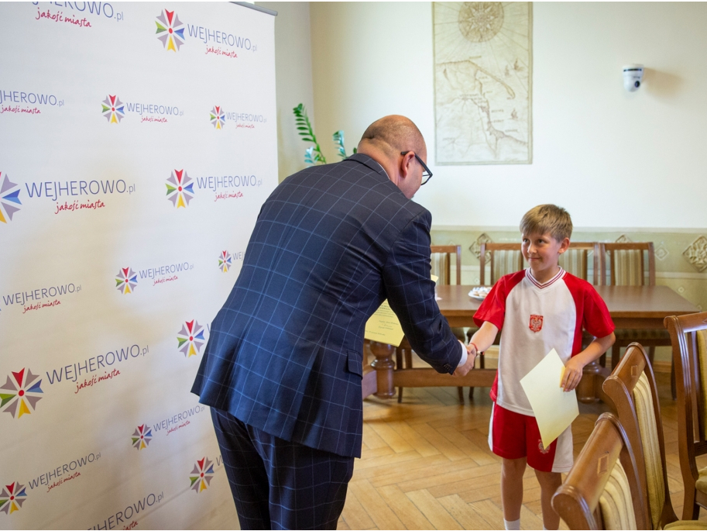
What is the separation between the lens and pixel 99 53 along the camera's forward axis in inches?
72.9

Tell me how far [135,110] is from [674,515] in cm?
209

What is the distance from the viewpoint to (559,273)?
2.13m

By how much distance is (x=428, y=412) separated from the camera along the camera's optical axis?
3757 millimetres

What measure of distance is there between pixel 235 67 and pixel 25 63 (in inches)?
35.0

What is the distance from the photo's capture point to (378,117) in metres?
5.02

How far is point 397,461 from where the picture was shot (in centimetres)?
310

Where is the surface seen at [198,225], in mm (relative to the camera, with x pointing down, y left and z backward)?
(-151, 594, -2254)

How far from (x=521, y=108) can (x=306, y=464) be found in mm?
3936

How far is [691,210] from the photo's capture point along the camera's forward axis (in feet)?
14.4

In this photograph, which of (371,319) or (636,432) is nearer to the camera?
(636,432)

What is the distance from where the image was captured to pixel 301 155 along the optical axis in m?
5.08

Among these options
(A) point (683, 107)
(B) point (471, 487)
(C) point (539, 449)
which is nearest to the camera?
(C) point (539, 449)

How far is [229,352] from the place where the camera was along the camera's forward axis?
148 cm

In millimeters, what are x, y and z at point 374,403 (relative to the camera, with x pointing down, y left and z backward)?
(927, -141, -3946)

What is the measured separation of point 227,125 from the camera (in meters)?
2.34

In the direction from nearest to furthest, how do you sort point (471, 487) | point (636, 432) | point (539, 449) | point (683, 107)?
point (636, 432) < point (539, 449) < point (471, 487) < point (683, 107)

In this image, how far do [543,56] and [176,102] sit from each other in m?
3.41

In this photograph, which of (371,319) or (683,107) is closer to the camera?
(371,319)

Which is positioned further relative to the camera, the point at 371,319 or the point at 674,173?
the point at 674,173

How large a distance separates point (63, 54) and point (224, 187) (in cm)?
76

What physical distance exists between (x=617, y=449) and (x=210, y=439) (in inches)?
68.4

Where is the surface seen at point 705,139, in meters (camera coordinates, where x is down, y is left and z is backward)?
(-0.93, -2.58, -4.30)
